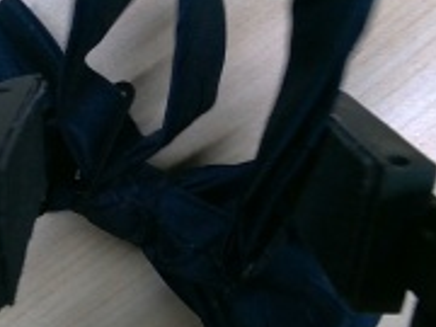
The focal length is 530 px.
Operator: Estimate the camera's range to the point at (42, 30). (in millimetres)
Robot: approximately 102 millimetres
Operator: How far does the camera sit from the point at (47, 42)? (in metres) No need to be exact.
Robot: approximately 0.10 metres
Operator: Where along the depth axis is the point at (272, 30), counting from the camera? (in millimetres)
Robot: approximately 127 millimetres
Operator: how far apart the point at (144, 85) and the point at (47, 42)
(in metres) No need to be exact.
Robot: approximately 0.03 metres
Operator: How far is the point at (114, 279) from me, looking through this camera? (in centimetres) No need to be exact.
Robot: approximately 12 centimetres
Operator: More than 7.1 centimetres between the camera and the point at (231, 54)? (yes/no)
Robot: yes
